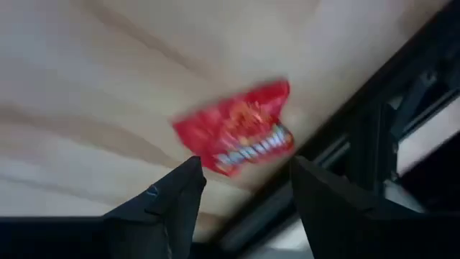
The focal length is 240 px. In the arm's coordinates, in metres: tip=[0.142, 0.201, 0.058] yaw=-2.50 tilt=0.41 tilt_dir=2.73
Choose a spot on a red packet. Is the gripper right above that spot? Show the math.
Red packet: pixel (236, 131)
Spot straight below the gripper: (224, 92)
Offset right in the image ≈ 0.008 m
Offset up in the image ≈ -0.031 m
Image right, in the arm's axes = (cos(yaw), sin(yaw)) = (cos(-2.50), sin(-2.50)) = (-0.801, -0.598)
Image up, in the arm's axes = (-sin(yaw), cos(yaw)) = (0.598, -0.801)
Move = offset right × image right + offset up × image up = 0.008 × (-0.801, -0.598) + (-0.031) × (0.598, -0.801) = (-0.025, 0.020) m
Target = tip + move = (0.142, 0.201) + (-0.025, 0.020) = (0.117, 0.221) m
Distance to move = √((-0.025)² + 0.020²) = 0.032 m
Lined up (within 0.02 m)? 0.032 ≥ 0.02, so no
